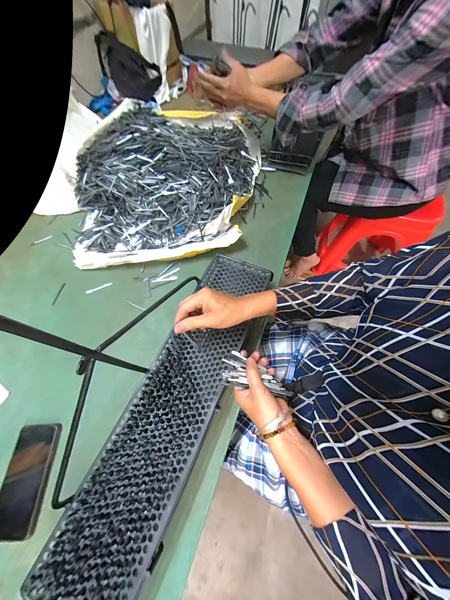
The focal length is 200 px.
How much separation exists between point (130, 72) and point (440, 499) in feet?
5.236

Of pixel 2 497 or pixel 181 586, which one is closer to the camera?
pixel 181 586

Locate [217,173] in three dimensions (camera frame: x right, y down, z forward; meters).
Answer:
(-0.023, -0.408, 0.636)

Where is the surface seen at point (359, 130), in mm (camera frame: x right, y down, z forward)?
(413, -522, 609)

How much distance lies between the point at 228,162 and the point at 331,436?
2.553 feet

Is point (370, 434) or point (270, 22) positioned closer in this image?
point (370, 434)

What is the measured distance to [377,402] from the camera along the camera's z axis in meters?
0.219

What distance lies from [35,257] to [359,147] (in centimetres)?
107.5

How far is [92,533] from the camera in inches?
10.87

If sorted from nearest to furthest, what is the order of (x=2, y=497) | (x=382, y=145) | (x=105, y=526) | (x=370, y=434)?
1. (x=370, y=434)
2. (x=105, y=526)
3. (x=2, y=497)
4. (x=382, y=145)

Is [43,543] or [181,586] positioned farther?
[43,543]

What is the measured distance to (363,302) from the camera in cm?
32.5

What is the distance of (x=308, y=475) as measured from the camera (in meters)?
0.258

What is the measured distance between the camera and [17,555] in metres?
0.327

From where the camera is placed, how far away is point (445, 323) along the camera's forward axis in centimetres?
20.1

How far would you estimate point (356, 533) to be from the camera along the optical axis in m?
0.227

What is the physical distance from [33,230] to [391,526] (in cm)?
96.6

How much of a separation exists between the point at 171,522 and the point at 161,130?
39.49 inches

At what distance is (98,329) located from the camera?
1.553 feet

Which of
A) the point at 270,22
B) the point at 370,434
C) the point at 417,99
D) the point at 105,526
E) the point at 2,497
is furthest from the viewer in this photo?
the point at 270,22

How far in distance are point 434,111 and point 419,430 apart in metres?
0.792

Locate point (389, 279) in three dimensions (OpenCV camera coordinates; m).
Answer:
(0.228, -0.029, 0.274)

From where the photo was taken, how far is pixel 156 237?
1.896 ft
